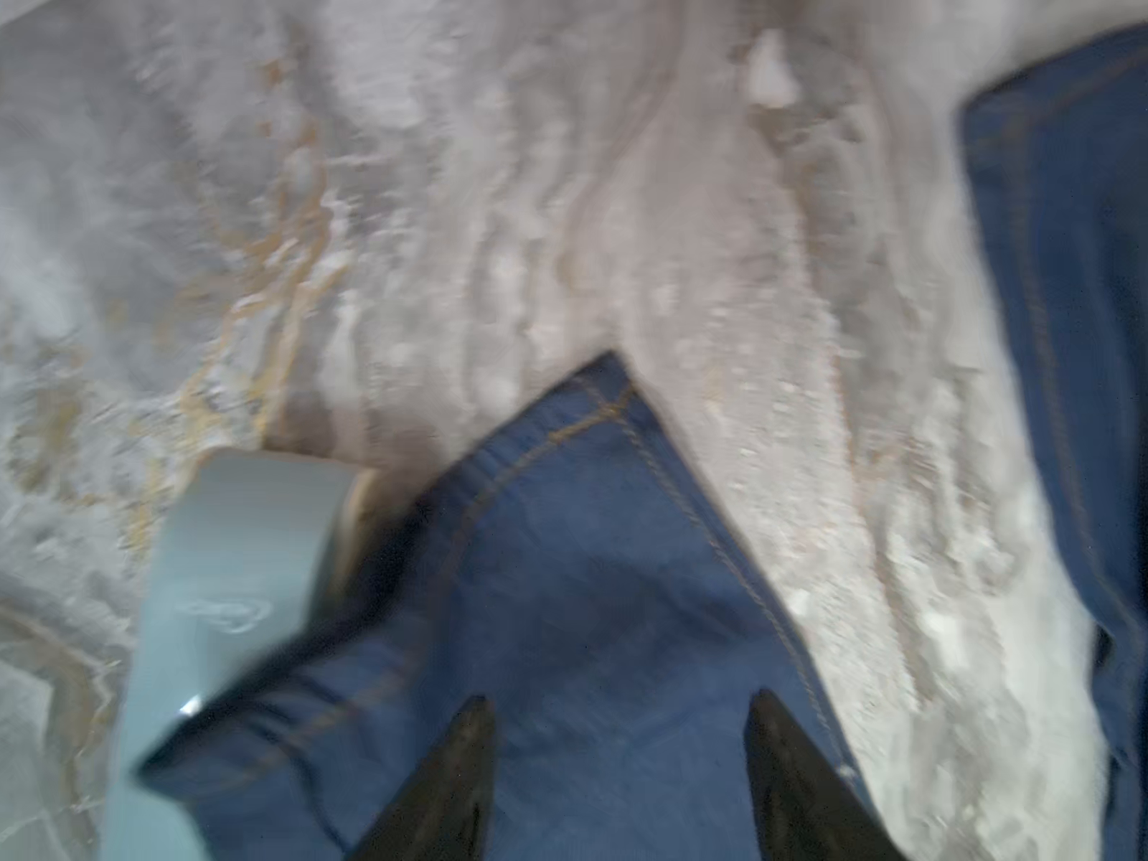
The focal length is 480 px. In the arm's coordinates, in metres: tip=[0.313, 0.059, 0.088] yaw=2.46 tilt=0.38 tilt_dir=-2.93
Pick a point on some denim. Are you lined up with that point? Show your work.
Denim: at (1114, 148)
Spot straight below the gripper: (570, 559)
Gap right in the image ≈ 0.205 m
Gap up in the image ≈ 0.134 m
Image right, in the arm's axes = (cos(yaw), sin(yaw)) = (cos(2.46), sin(2.46)) = (-0.777, 0.630)
Image up, in the arm's axes = (-sin(yaw), cos(yaw)) = (-0.630, -0.777)
Move = gap right × image right + gap up × image up = 0.205 × (-0.777, 0.630) + 0.134 × (-0.630, -0.777) = (-0.244, 0.025) m
New position = tip + move = (0.313, 0.059) + (-0.244, 0.025) = (0.069, 0.084) m
Distance to move = √((-0.244)² + 0.025²) = 0.245 m
Lined up (within 0.02 m)? 0.245 ≥ 0.02, so no
